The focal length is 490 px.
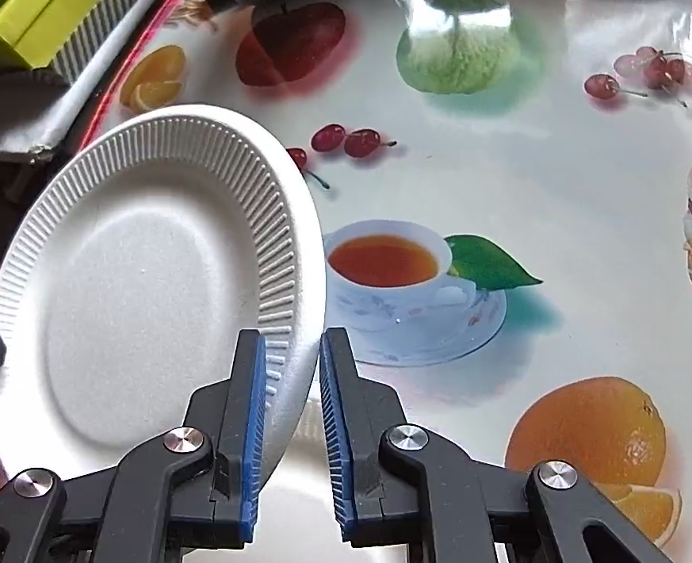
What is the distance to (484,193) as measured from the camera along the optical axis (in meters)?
0.22

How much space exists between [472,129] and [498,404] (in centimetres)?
13.1

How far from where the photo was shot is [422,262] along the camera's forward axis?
0.706 feet

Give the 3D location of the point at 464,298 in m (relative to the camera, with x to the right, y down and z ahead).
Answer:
(0.050, 0.008, 0.203)

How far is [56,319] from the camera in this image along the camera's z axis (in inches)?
6.92

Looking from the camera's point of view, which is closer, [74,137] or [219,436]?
[219,436]

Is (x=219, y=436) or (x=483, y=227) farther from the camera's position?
(x=483, y=227)

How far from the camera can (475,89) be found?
0.24 m

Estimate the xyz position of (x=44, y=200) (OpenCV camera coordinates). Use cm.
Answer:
(-13.2, -3.3, 18.4)

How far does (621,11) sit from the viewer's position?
22.2 centimetres

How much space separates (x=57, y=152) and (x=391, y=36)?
34.4 cm

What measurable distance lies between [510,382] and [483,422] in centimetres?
1.9

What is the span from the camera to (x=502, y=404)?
0.18m

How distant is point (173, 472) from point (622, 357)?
0.17 m

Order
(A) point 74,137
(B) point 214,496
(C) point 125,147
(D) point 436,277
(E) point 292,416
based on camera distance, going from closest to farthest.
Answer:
(B) point 214,496
(E) point 292,416
(C) point 125,147
(D) point 436,277
(A) point 74,137

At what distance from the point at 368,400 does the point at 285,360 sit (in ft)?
0.12

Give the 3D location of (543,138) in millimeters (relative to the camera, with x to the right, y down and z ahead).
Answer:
(97, -65, 214)

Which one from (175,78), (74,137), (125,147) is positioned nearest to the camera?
(125,147)

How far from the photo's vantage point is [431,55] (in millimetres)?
255

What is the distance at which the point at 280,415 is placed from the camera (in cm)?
12.2

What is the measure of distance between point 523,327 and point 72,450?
183mm

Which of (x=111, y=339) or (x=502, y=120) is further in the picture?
(x=502, y=120)

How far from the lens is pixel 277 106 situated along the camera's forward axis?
0.28 meters
